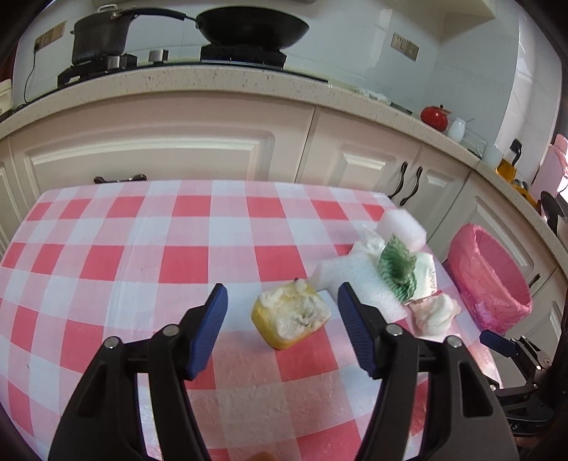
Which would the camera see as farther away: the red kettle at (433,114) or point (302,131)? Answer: red kettle at (433,114)
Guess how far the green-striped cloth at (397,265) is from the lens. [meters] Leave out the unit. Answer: 0.201
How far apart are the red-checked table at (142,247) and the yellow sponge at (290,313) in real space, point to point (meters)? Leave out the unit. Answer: 0.195
